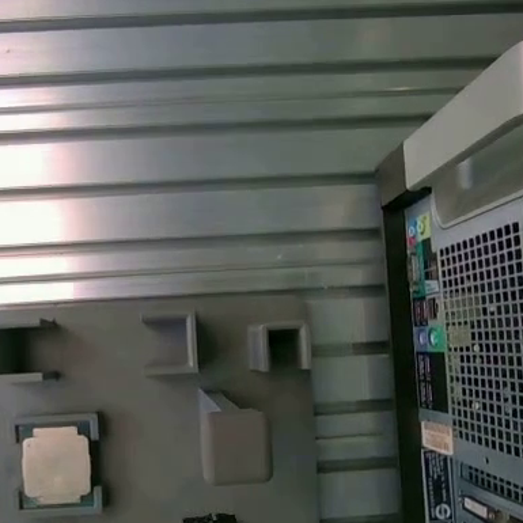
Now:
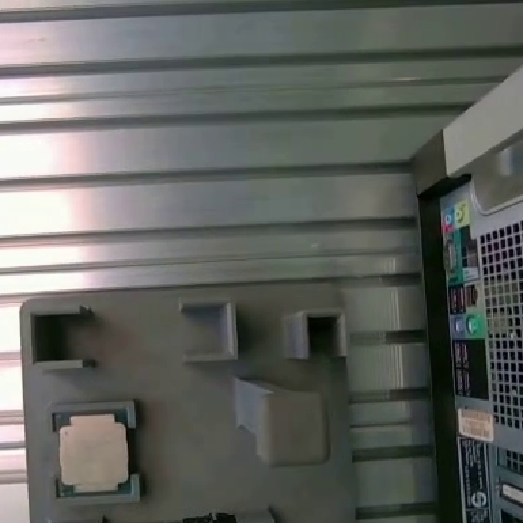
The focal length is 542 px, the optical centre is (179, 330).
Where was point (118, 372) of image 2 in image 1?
[83, 384]
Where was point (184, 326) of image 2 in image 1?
[148, 338]
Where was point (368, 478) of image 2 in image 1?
[333, 490]
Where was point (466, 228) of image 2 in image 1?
[428, 241]
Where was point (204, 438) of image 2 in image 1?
[168, 449]
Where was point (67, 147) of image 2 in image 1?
[36, 158]
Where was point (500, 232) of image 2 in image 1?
[457, 246]
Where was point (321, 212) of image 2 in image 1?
[286, 223]
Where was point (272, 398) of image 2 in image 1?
[216, 417]
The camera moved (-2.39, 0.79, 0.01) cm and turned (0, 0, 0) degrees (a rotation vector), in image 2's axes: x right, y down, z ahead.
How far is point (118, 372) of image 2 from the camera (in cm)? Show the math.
Match in image 1: (83, 384)
Lens distortion: small
Corrected for the turn = (83, 384) rotated by (0, 0, 0) degrees = (83, 384)
Shift in x = 83 - 118 = -35 px
Pixels from centre = 83 - 179 = -96 px
Depth = (focal length * move right - pixels from centre * move ahead) / shift = (542 * (-2.39) - (-96) * 0.01) / (-35) = (-1295.38 - (-0.96)) / (-35) = -1294.42 / (-35) = 37.0 cm
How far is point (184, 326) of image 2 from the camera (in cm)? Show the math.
Match in image 1: (148, 338)
Lens distortion: small
Corrected for the turn = (148, 338) rotated by (0, 0, 0) degrees = (148, 338)
Shift in x = 148 - 184 = -36 px
Pixels from centre = 148 - 179 = -31 px
Depth = (focal length * move right - pixels from centre * move ahead) / shift = (542 * (-2.39) - (-31) * 0.01) / (-36) = (-1295.38 - (-0.31)) / (-36) = -1295.07 / (-36) = 36.0 cm
